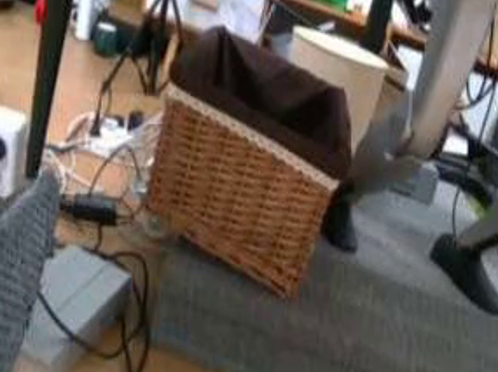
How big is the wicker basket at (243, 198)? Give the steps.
Real size ≈ 29.5 cm
Opposite edges: (157, 147), (315, 241)
Apparent size = √((315 - 157)² + (241 - 147)²) = 184 px
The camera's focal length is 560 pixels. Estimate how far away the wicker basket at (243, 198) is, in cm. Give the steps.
Distance = focal length · real size / apparent size = 560 · 29.5 / 184 = 89.8 cm
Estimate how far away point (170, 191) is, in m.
0.979
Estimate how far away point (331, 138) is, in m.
1.104
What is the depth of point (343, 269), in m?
1.150
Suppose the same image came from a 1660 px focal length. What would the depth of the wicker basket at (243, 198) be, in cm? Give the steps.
Distance = focal length · real size / apparent size = 1660 · 29.5 / 184 = 266.1 cm
